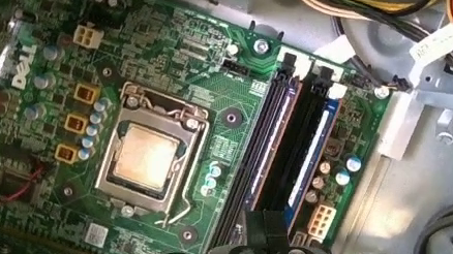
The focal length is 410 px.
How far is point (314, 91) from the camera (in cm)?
21.5
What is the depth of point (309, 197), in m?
0.226
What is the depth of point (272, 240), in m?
0.134
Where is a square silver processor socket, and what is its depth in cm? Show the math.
Pixel: (148, 158)
Opposite edges: (132, 206), (170, 95)
Apparent span = √((170 - 132)² + (206 - 95)²) = 117 px
Real span ≈ 6.8 cm
Depth = focal length · real span / apparent span = 410 · 6.8 / 117 = 23.8 cm
